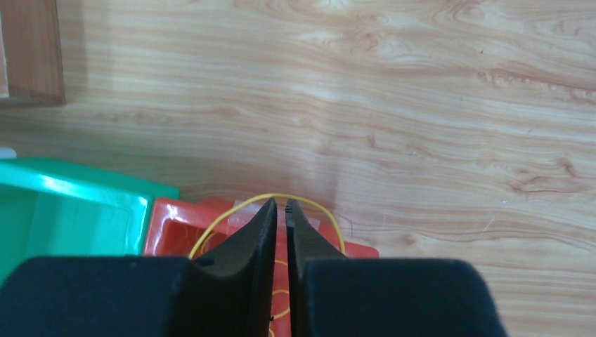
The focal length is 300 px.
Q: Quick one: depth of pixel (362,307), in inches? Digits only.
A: 1.2
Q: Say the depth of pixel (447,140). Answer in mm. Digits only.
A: 235
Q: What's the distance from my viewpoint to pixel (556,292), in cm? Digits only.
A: 24.7
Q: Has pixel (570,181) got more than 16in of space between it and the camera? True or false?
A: False
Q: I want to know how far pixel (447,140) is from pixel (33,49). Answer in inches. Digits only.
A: 11.6
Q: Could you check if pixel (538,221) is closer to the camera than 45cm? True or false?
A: True
